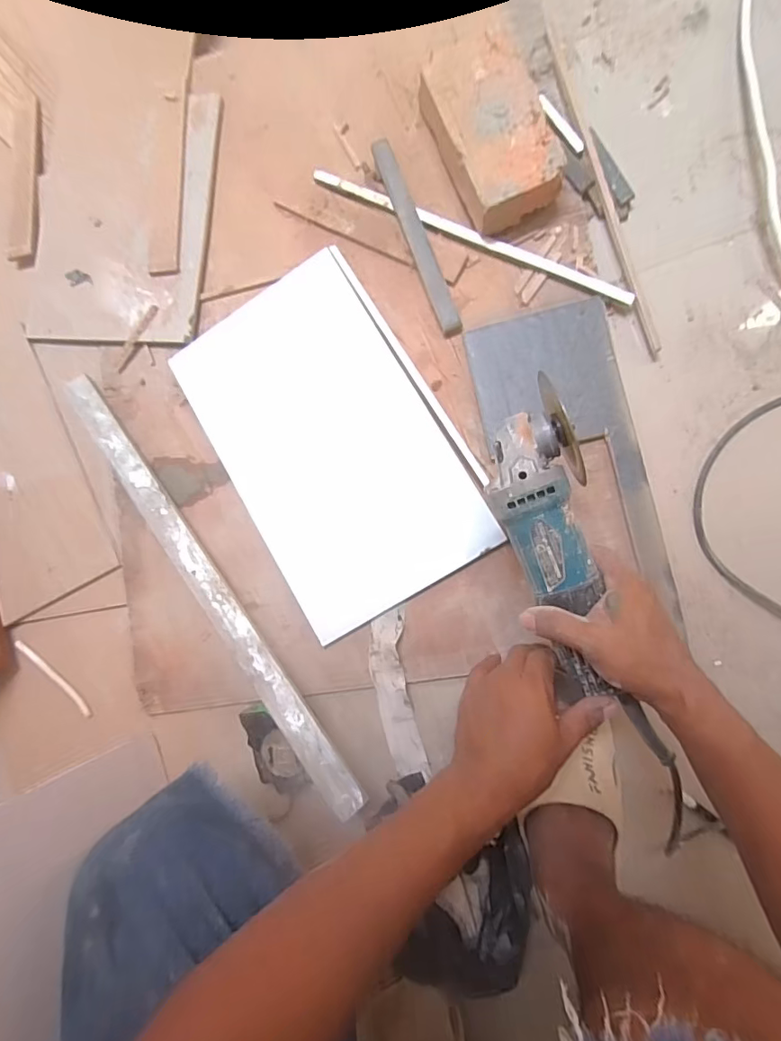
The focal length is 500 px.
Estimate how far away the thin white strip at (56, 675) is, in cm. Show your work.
Edge pixels: (15, 639), (91, 714)
Physical size ~ 13.7 cm
Apparent size = sqrt((91 - 15)**2 + (714 - 639)**2) = 107 px
Depth = focal length * physical size / apparent size = 500 * 13.7 / 107 = 64.0 cm
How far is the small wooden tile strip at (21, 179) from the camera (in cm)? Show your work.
Edge pixels: (28, 94), (21, 265)
Physical size ~ 23.5 cm
Apparent size = sqrt((28 - 21)**2 + (265 - 94)**2) = 171 px
Depth = focal length * physical size / apparent size = 500 * 23.5 / 171 = 68.7 cm
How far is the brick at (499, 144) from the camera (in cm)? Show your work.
Edge pixels: (453, 42), (528, 217)
Physical size ~ 20.7 cm
Apparent size = sqrt((528 - 453)**2 + (217 - 42)**2) = 190 px
Depth = focal length * physical size / apparent size = 500 * 20.7 / 190 = 54.5 cm
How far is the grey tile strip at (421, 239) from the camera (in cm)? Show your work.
Edge pixels: (377, 140), (455, 335)
Physical size ~ 24.0 cm
Apparent size = sqrt((455 - 377)**2 + (335 - 140)**2) = 210 px
Depth = focal length * physical size / apparent size = 500 * 24.0 / 210 = 57.1 cm
